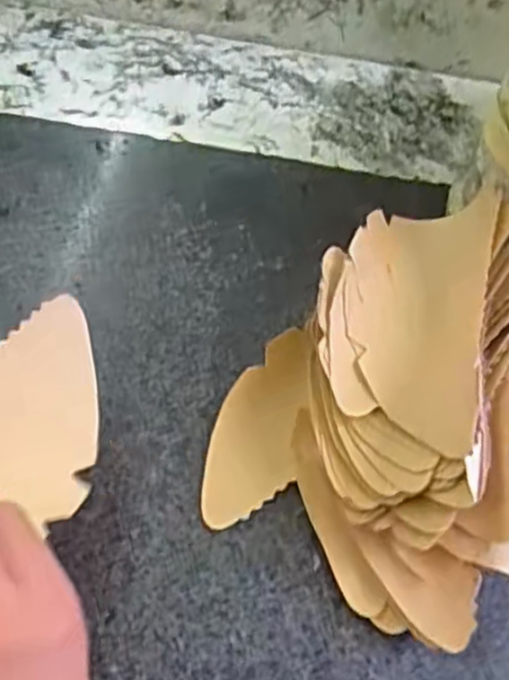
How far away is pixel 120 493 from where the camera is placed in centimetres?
32.7

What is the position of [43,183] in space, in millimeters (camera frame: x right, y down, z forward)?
(-125, -93, 420)

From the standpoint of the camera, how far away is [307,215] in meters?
0.42

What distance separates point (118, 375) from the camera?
359mm

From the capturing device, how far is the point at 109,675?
289mm

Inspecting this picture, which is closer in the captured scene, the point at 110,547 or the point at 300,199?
the point at 110,547

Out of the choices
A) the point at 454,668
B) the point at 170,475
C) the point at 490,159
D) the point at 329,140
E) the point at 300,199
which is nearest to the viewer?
the point at 454,668

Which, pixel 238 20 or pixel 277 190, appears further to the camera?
pixel 238 20

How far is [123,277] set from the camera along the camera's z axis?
1.273ft

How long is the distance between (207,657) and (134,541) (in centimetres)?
5.6

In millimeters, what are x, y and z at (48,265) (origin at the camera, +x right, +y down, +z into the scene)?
(-113, -41, 391)

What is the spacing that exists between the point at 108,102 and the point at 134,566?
32.7 centimetres

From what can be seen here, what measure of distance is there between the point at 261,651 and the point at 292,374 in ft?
0.39

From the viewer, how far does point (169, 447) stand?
0.34 m

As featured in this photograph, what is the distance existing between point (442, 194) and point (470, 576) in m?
0.24

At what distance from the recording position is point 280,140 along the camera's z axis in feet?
1.59

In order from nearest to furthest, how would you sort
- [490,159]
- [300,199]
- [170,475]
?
[170,475] < [490,159] < [300,199]

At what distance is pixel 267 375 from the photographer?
0.34 metres

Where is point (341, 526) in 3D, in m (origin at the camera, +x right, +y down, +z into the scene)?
(0.039, 0.082, 0.320)

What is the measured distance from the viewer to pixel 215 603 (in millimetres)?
305

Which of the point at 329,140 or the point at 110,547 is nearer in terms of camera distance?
the point at 110,547

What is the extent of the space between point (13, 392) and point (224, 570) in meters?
0.12

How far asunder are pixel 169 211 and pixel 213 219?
0.03 metres
